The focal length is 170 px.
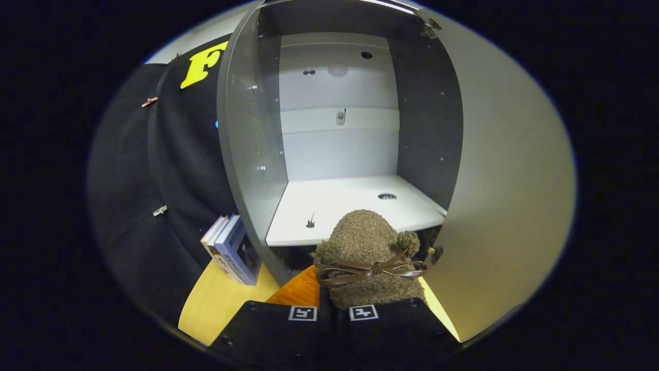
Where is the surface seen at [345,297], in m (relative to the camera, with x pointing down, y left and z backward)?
(0.074, -0.007, -0.084)

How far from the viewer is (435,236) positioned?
300 mm

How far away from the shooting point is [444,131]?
255 millimetres

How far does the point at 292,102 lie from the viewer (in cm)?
38.5

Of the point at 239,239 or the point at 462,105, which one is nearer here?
the point at 462,105

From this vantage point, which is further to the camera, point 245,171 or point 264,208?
point 264,208

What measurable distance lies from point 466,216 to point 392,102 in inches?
15.67

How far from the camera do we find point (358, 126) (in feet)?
1.420

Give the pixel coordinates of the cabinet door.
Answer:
[509,170]

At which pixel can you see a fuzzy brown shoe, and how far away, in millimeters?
[363, 247], 132 millimeters

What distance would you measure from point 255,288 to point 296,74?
28.68 inches

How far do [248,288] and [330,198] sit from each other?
0.424m

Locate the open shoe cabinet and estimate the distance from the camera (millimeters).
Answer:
(340,103), 400 millimeters

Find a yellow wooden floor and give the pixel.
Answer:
(216, 304)

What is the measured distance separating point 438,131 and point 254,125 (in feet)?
1.112

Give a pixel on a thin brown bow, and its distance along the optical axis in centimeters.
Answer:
(371, 269), 10.6 centimeters

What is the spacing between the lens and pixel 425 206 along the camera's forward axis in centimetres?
31.2

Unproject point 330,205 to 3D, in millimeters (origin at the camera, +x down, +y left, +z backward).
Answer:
(30, 6, -339)

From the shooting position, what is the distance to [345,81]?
36.8 centimetres

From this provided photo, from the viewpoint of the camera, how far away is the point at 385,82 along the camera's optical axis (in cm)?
37.2

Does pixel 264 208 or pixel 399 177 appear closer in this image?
pixel 264 208

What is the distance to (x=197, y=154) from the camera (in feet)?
1.643
